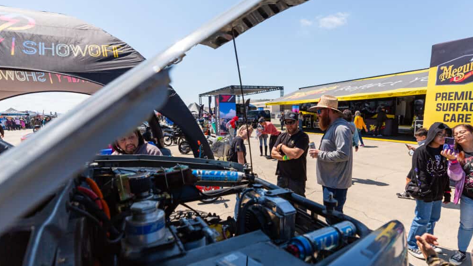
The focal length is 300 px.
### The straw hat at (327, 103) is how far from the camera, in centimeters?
That's 394.2 cm.

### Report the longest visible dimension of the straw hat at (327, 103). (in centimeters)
I'd guess 38.3 cm.

